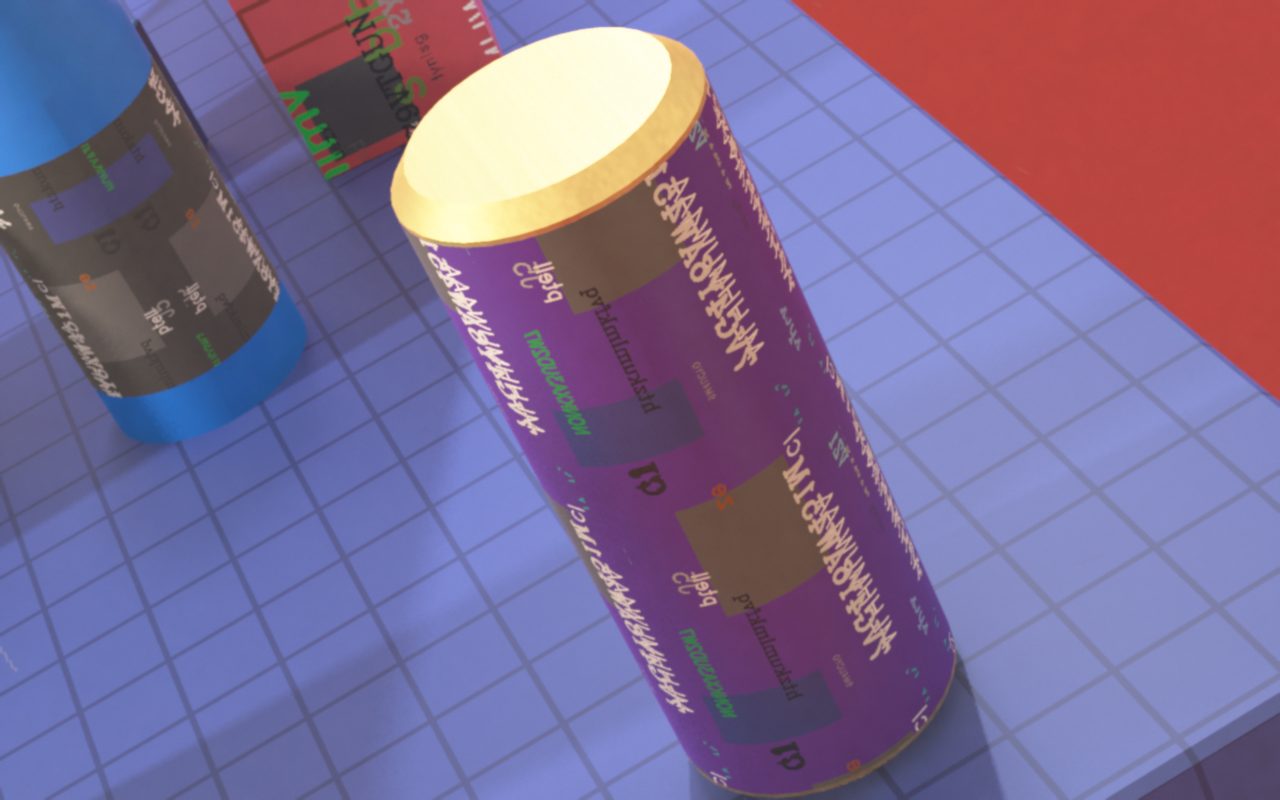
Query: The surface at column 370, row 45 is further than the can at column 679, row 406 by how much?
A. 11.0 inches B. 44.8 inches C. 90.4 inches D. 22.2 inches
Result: A.
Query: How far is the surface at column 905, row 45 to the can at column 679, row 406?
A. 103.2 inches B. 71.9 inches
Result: B.
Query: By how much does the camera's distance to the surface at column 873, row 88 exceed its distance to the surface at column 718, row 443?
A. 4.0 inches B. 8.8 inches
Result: B.
